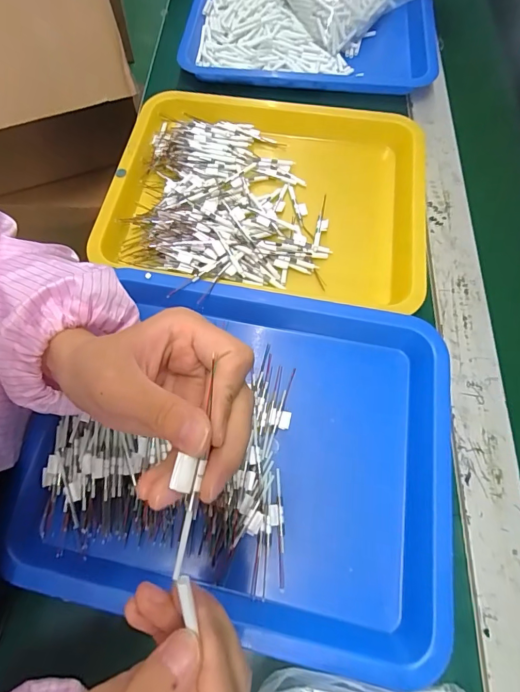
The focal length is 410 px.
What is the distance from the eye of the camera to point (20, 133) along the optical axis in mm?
798

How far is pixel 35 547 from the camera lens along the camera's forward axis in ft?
1.039

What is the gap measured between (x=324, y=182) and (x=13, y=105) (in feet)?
1.707

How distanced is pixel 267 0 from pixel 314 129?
9.39 inches

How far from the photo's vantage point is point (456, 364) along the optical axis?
398 mm

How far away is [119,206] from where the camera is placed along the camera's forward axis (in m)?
0.417

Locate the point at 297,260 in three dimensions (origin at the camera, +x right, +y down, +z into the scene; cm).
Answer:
(3.6, -9.1, 41.1)

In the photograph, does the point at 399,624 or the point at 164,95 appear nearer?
the point at 399,624

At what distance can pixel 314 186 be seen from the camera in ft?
1.706

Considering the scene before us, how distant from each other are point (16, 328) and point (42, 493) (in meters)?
0.167

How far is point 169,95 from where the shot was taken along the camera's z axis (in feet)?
1.511

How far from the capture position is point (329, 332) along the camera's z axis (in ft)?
1.287

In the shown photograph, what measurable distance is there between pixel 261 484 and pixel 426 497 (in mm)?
135

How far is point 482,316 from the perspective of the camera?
16.34 inches

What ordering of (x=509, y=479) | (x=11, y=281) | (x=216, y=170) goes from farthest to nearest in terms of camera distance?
1. (x=216, y=170)
2. (x=509, y=479)
3. (x=11, y=281)

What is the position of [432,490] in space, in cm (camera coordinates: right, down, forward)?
(13.8, 11.3, 36.0)

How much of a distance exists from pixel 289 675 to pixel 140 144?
0.493 meters

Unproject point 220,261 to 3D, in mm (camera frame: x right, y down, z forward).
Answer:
(-40, -86, 390)

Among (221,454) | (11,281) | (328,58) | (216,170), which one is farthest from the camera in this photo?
(328,58)

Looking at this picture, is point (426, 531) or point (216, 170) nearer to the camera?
point (426, 531)

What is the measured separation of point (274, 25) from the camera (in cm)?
52.2

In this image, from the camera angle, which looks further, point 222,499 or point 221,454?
point 222,499

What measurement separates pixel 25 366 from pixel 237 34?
0.542 meters
